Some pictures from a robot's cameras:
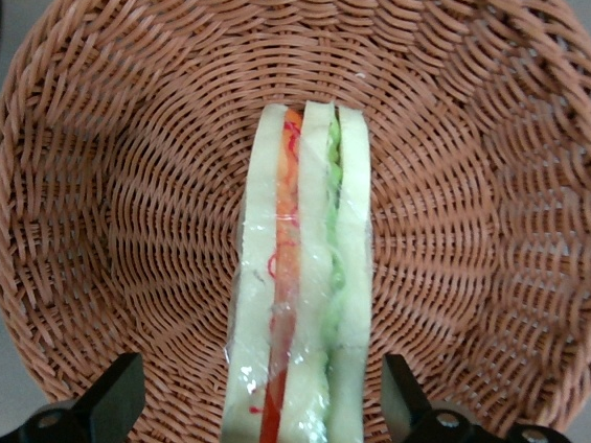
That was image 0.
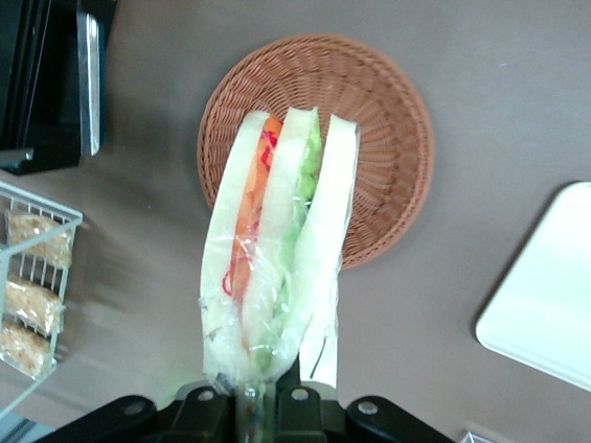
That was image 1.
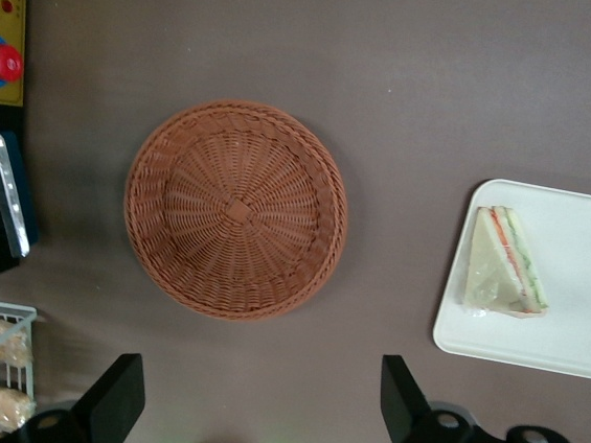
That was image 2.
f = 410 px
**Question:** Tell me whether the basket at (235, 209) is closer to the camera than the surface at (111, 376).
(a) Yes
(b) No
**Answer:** b

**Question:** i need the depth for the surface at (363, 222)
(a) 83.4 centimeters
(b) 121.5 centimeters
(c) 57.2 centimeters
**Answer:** c

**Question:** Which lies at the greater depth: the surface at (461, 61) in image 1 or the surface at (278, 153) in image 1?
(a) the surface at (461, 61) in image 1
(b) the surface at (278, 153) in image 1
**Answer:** a

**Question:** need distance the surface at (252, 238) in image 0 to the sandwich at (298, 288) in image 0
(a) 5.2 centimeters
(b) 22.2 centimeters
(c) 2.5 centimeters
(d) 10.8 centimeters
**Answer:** c

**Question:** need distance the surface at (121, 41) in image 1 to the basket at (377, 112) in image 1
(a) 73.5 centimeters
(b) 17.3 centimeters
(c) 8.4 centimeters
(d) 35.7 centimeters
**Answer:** d

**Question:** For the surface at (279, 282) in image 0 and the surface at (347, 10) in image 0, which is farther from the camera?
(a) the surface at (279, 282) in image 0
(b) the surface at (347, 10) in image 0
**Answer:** b

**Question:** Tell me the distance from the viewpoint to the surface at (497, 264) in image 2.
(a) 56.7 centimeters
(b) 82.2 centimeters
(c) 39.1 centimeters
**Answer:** a

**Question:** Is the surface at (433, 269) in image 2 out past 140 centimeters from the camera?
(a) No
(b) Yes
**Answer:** a

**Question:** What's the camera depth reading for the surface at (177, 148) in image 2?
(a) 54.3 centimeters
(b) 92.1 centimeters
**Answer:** a

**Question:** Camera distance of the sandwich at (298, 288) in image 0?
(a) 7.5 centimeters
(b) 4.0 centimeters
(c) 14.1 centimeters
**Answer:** c

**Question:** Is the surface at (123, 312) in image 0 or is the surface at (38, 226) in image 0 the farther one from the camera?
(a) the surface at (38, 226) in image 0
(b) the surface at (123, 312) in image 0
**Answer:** b

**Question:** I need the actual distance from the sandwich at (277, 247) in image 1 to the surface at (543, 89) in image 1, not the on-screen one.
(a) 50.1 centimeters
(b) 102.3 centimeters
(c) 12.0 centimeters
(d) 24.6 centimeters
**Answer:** a

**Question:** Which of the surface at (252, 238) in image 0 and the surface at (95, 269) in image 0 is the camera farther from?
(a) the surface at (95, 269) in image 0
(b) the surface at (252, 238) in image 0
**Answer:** a

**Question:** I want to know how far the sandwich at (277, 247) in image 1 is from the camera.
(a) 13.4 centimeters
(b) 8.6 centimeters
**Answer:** a

